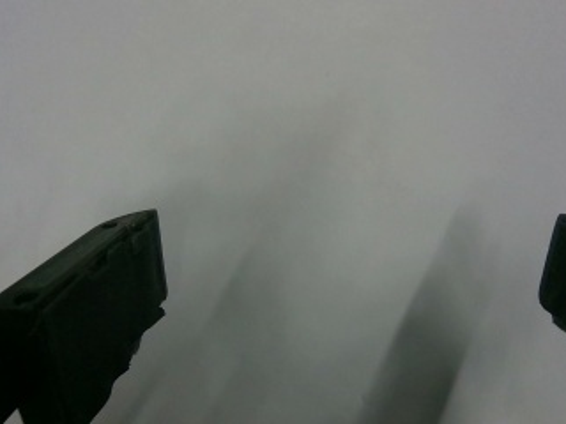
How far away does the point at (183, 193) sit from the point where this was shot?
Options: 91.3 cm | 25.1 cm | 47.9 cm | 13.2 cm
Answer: 13.2 cm
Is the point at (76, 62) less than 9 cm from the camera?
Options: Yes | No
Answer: No
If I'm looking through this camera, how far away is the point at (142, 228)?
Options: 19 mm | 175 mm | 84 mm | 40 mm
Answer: 84 mm
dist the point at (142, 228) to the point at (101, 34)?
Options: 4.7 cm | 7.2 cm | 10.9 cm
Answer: 10.9 cm
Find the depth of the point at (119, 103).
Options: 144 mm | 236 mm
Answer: 144 mm
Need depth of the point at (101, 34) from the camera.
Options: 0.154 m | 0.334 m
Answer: 0.154 m
